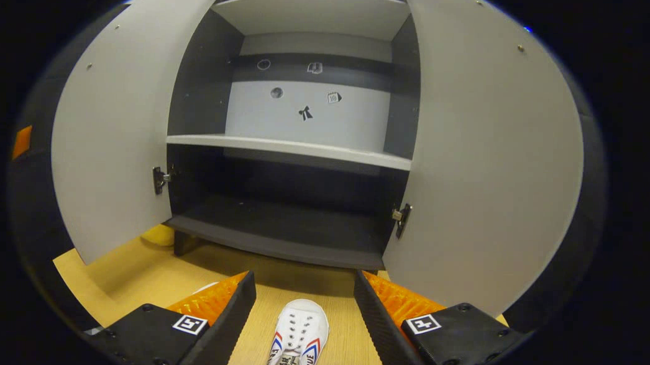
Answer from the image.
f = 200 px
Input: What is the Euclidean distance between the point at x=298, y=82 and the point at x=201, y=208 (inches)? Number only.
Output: 18.4
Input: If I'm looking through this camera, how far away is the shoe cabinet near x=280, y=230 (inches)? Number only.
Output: 14.4
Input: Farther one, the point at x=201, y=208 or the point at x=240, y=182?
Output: point at x=240, y=182
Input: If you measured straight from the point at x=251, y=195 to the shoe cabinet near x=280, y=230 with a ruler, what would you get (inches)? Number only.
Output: 9.1
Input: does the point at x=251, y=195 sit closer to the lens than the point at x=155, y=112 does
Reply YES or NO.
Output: NO
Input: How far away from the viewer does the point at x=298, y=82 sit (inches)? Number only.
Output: 20.0
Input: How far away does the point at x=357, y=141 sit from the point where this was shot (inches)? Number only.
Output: 21.8
